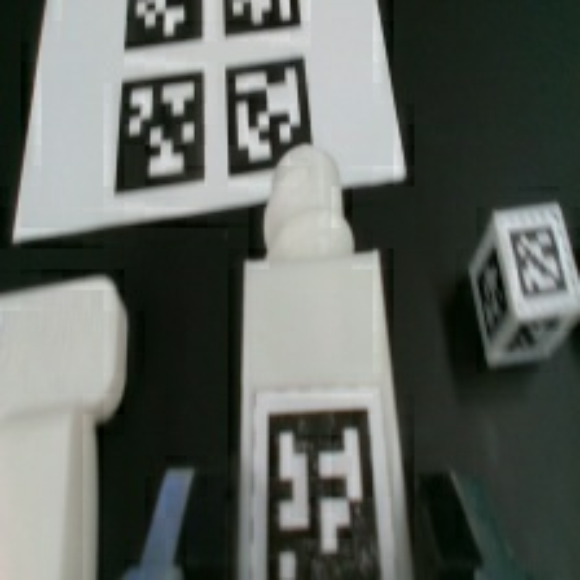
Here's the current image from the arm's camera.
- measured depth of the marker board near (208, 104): 23.7 cm.
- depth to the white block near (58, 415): 17.1 cm.
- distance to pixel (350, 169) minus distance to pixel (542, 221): 4.4 cm.
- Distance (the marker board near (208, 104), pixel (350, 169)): 8.5 cm.
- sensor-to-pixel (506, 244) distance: 17.9 cm.
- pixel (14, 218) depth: 21.6 cm.
